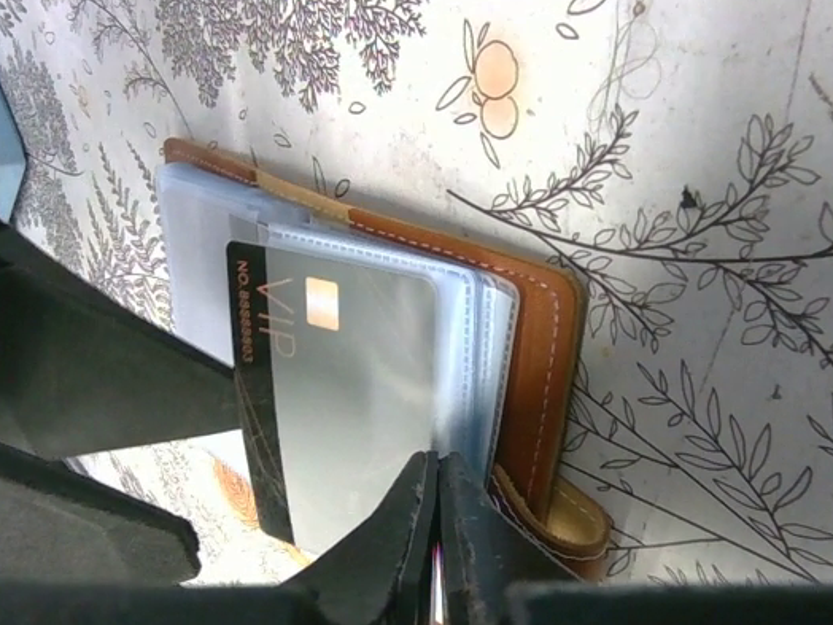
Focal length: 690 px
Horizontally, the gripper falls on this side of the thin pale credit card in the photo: right
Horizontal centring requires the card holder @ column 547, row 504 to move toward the left.
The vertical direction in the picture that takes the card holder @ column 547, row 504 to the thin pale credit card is up.
